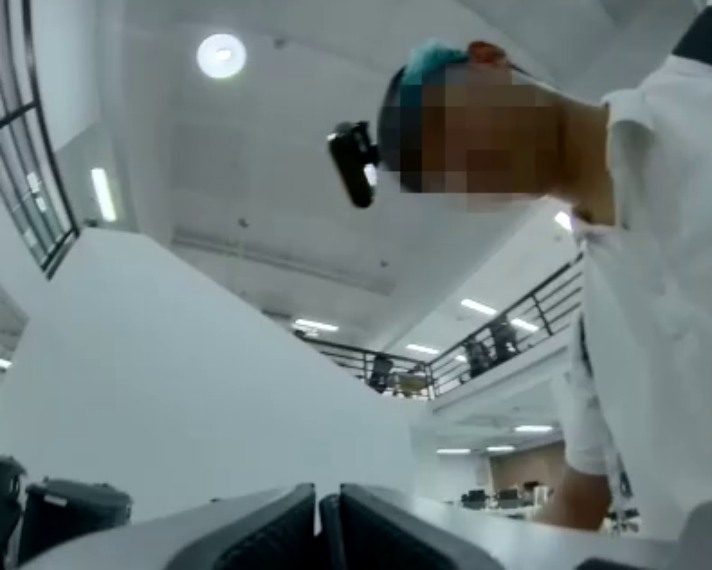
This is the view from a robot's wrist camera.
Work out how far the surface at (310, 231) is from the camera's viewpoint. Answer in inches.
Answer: The surface at (310, 231) sits about 234.6 inches away.
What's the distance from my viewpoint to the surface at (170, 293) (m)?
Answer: Roughly 2.316 meters.
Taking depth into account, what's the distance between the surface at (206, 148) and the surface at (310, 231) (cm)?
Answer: Around 263.2 centimeters, point to point.
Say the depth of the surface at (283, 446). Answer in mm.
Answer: That's 1923 millimeters.
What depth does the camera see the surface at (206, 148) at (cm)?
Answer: Approximately 442.6 centimeters.
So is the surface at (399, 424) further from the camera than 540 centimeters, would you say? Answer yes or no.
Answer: no
